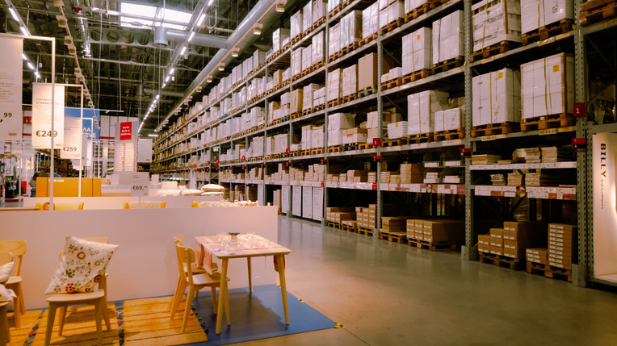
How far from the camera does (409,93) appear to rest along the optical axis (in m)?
10.0

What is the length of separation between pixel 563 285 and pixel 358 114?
8583mm

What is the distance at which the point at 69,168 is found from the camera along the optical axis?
38097mm

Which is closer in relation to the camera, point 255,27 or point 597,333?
point 597,333

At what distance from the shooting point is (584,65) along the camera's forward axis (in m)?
5.58

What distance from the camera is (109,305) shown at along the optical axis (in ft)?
15.2

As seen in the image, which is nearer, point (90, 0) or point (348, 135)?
point (348, 135)

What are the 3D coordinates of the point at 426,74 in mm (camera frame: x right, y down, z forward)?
(2549, -2122, 8486)

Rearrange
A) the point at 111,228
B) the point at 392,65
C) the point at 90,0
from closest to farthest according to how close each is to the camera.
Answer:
the point at 111,228 < the point at 392,65 < the point at 90,0

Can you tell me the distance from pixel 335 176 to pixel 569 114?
271 inches

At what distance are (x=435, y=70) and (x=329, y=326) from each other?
249 inches

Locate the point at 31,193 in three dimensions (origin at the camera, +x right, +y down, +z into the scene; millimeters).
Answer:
(-16353, 1192, 23298)

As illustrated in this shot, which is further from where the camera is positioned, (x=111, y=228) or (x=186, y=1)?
(x=186, y=1)

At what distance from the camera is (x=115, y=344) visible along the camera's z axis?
3.57m

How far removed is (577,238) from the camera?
18.9ft

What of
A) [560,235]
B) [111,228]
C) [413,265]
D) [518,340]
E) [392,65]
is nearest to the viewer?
[518,340]

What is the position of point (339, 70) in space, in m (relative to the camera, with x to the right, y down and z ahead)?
(0.90, -2.98, 11.45)

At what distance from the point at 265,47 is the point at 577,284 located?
1571 centimetres

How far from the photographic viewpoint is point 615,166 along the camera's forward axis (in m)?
5.70

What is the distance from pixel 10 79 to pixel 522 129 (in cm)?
712

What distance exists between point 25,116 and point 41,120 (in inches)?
634

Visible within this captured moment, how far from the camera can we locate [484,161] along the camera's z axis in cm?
707

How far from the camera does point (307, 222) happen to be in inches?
523
